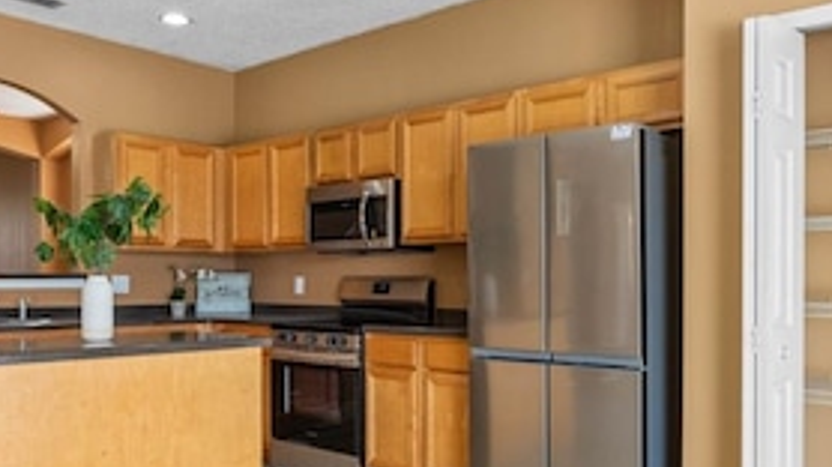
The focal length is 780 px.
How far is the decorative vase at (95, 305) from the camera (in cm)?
307.6
